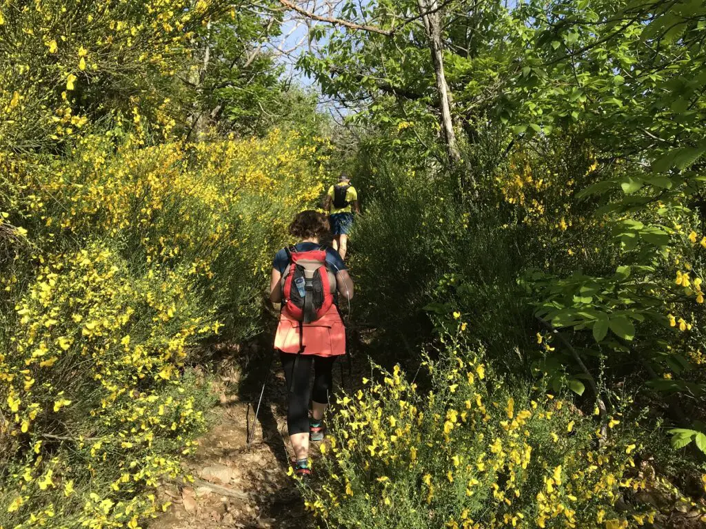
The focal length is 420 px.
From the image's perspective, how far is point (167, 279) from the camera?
319 cm

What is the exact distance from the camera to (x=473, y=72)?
6008mm

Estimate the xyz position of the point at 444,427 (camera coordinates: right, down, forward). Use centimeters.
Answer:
(42, 74, 192)

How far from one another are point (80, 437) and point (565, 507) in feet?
8.01

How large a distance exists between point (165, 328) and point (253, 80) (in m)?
9.35

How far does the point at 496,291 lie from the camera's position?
325 centimetres

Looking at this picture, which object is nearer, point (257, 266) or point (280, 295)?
point (280, 295)

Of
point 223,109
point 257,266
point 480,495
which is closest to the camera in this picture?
point 480,495

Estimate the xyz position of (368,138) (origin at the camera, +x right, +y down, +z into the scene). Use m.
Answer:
(0.33, -2.68, 8.95)

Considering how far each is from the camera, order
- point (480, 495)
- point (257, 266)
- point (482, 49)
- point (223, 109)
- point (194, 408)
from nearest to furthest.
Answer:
1. point (480, 495)
2. point (194, 408)
3. point (257, 266)
4. point (482, 49)
5. point (223, 109)

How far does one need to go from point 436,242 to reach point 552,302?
5.42ft

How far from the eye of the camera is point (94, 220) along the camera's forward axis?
3.25 meters

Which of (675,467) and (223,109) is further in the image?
(223,109)

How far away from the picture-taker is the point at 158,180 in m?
3.62

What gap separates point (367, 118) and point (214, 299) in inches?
174

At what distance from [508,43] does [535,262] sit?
416 cm

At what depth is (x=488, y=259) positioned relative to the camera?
11.2 ft

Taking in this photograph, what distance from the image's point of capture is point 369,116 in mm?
7066

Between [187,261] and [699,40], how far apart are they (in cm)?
376

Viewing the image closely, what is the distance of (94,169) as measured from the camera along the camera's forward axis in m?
3.37

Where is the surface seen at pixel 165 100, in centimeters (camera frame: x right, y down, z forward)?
(-285, -248, 638)

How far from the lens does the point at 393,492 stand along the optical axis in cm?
184
